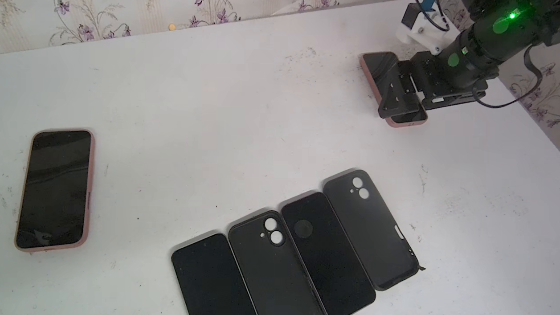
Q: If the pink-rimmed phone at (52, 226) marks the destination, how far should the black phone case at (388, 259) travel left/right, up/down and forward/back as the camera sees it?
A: 0.412m left; 0.047m up; 0.047m back
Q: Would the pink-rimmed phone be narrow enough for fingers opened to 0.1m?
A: Yep
